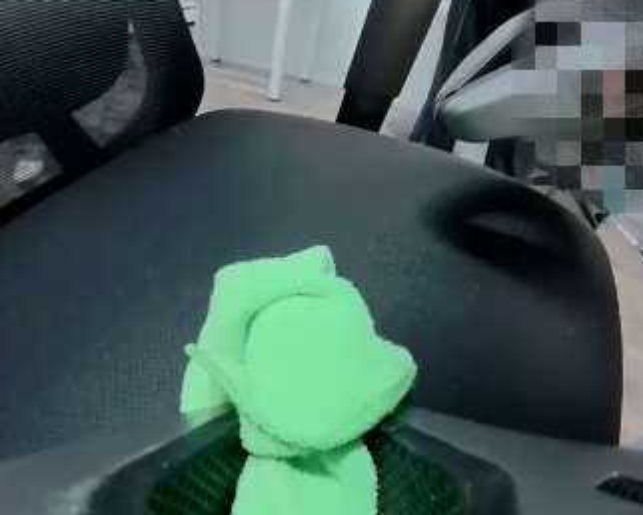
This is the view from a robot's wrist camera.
depth from camera for the green cloth at x=300, y=440
Measure in centimeters.
8.1cm
Can you tell how far the seat at x=62, y=334 is from the camera in centimeters?
11.1cm
Q: distance between the spot at pixel x=440, y=180 and the green cloth at x=300, y=440 in centimeters?
19.2cm
If I'm looking through this camera, how far away is the spot at pixel x=440, y=180 in centimeters?
20.8cm
Taking depth into account, what's the distance between the spot at pixel x=506, y=84 and the spot at pixel x=468, y=412 in centimeters?
13.4cm
In terms of distance from the camera, does the spot at pixel x=504, y=198 exceed the spot at pixel x=468, y=412?
yep
